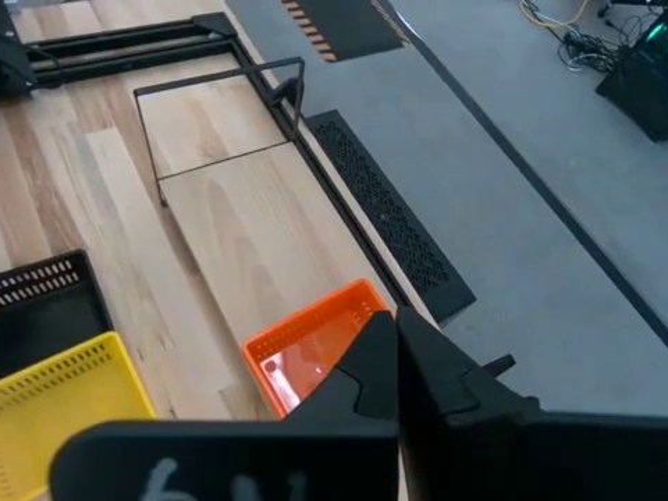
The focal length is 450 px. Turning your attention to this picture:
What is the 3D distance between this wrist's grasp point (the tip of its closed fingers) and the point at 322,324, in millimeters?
427

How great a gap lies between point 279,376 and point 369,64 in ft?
6.707

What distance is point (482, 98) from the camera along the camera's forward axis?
2285 mm

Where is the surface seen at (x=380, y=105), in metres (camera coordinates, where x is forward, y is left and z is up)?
(2.102, -0.218, 0.678)

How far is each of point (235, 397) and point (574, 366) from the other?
148.6 centimetres

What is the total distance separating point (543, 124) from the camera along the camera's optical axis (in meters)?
2.271

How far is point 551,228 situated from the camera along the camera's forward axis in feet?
6.313

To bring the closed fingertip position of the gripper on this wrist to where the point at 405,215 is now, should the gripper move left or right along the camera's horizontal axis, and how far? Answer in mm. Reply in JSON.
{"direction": "right", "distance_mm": 154}

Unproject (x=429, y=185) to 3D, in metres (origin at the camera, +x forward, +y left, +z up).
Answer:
(1.908, -0.405, 0.274)

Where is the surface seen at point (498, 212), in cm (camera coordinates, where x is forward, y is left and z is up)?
(191.0, -70.5, 16.3)

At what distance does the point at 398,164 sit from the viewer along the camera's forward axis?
1.934 meters

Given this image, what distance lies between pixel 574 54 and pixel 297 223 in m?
2.755

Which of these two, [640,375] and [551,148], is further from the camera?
[551,148]

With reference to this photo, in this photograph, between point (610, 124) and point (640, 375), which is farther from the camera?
point (610, 124)

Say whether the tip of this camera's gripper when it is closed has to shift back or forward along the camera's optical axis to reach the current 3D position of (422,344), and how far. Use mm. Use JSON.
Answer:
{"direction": "back", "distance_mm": 24}

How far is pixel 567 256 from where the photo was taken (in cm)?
186.0

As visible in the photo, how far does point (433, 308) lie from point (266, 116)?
1.662 feet

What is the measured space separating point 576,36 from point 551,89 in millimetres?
593

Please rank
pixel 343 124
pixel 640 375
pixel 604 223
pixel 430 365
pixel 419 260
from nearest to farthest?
pixel 430 365
pixel 419 260
pixel 343 124
pixel 640 375
pixel 604 223

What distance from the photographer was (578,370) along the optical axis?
1601 millimetres

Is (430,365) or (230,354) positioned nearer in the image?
(430,365)

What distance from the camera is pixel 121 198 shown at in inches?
24.25

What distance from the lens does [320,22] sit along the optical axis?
233.4 cm

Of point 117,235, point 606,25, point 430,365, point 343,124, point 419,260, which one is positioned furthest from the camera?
point 606,25

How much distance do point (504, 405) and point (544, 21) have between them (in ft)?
10.924

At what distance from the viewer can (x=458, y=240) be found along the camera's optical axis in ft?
5.882

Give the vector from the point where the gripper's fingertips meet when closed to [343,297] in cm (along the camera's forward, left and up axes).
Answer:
(39.6, 0.3, -3.3)
